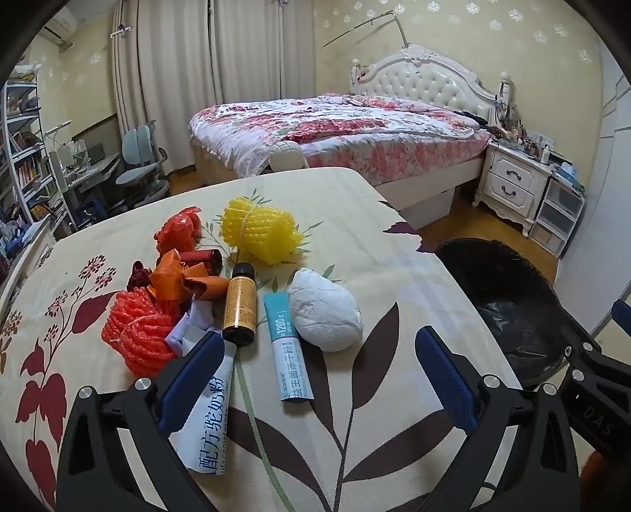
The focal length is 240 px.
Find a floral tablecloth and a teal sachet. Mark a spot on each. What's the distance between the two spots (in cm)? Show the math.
Floral tablecloth: at (394, 275), depth ≈ 21.4 cm
Teal sachet: at (290, 347), depth ≈ 15.1 cm
Offset in the image plane ≈ 9.9 cm
Depth offset = 21.4 - 15.1 = 6.3 cm
Straight-line distance = √(offset in the image plane² + depth offset²) = √(9.9² + 6.3²) = 11.7 cm
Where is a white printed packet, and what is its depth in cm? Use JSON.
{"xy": [208, 413], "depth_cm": 10.6}
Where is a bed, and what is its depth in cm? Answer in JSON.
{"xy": [338, 130], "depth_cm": 71.0}
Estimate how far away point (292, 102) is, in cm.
187.7
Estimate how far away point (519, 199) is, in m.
1.218
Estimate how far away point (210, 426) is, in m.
0.100
